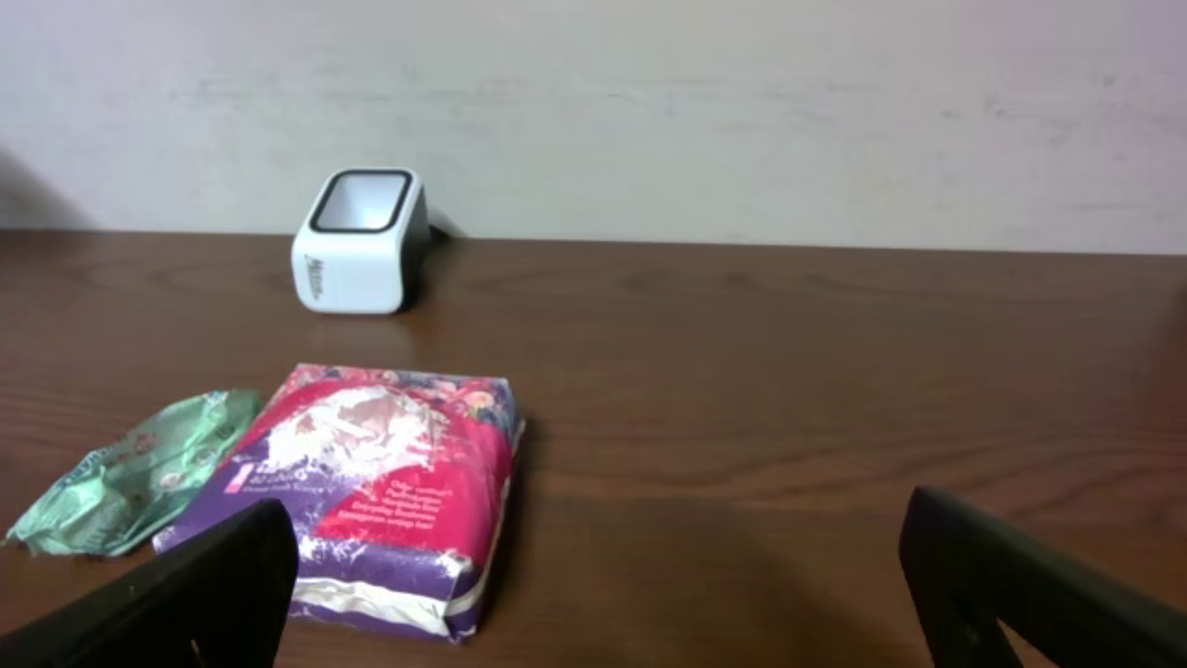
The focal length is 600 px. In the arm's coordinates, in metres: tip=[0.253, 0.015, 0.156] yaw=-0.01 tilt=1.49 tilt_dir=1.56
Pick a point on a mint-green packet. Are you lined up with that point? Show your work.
Mint-green packet: at (134, 483)
Where the gripper would land if it went straight down: below the picture
Offset right in the picture: about -0.224 m
Offset up in the picture: about 0.149 m
Picture right, in the arm's axes = (cos(yaw), sin(yaw)) = (cos(-0.01), sin(-0.01)) = (1.000, -0.010)
Picture up, in the arm's axes = (-sin(yaw), cos(yaw)) = (0.010, 1.000)
Move = offset right * picture right + offset up * picture up = -0.224 * (1.000, -0.010) + 0.149 * (0.010, 1.000) = (-0.223, 0.151) m
Goal = tip + move = (0.253, 0.015) + (-0.223, 0.151) = (0.030, 0.166) m
Length of the move = sqrt((-0.223)^2 + 0.151^2) = 0.269 m
Lined up (within 0.02 m)? 0.269 >= 0.02, so no
